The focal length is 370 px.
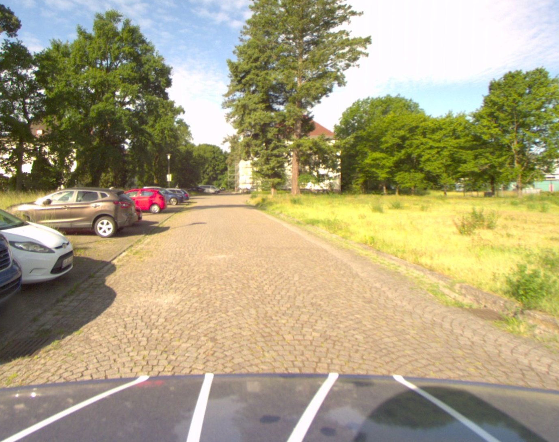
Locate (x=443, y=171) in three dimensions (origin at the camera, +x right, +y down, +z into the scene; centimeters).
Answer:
(1820, -594, 4643)

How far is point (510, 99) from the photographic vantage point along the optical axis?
115 feet

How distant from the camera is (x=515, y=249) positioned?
35.2ft

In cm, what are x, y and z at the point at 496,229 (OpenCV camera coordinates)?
(778, 24, 1556)

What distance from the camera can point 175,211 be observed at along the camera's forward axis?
75.9 ft

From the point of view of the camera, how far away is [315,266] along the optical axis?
27.5ft

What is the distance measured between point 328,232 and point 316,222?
80.7 inches

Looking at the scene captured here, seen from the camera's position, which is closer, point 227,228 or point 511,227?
point 227,228

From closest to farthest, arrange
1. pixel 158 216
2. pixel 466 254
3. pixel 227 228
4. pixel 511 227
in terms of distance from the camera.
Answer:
pixel 466 254, pixel 227 228, pixel 511 227, pixel 158 216

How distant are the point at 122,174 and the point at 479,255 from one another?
6629 cm

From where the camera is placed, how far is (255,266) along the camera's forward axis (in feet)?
26.1

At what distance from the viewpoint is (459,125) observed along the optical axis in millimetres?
45045

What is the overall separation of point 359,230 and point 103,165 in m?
41.0

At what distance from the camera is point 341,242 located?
1172cm

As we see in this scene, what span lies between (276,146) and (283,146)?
0.99 meters

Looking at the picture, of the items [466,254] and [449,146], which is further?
[449,146]

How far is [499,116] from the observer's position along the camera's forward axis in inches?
1483

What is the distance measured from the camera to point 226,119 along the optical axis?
154ft

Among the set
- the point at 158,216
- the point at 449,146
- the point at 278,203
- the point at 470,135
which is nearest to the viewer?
the point at 158,216

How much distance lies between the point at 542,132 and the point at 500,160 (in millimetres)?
3501

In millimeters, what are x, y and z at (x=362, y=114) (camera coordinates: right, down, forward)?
(13452, -18195, 65334)

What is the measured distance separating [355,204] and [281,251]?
20.0 m

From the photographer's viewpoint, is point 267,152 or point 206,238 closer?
point 206,238
